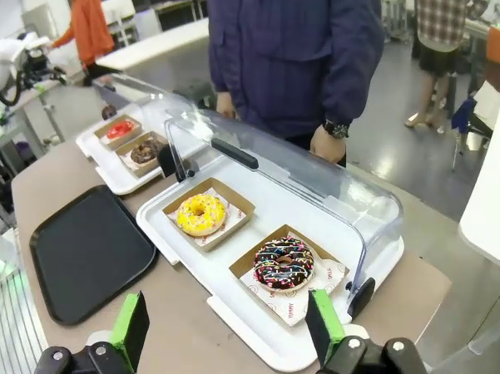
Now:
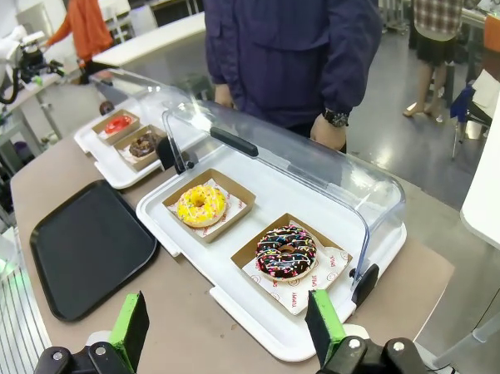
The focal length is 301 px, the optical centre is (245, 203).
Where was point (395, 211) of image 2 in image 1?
[393, 225]
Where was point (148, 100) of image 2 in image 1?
[150, 106]
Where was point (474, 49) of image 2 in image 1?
[477, 60]
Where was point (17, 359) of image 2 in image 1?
[14, 360]
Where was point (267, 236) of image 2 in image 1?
[265, 247]
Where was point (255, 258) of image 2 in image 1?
[253, 269]
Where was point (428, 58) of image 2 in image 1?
[431, 69]
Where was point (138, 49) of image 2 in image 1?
[142, 53]
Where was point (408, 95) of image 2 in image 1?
[409, 106]
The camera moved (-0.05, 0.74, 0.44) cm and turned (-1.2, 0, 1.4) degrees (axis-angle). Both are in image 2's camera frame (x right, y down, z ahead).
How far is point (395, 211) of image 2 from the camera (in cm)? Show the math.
In image 1: (393, 225)
Lens distortion: too large to triangulate
Depth ≈ 34.3 cm
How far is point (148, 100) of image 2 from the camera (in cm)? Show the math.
In image 1: (150, 106)
Lens distortion: too large to triangulate
Depth ≈ 62.7 cm
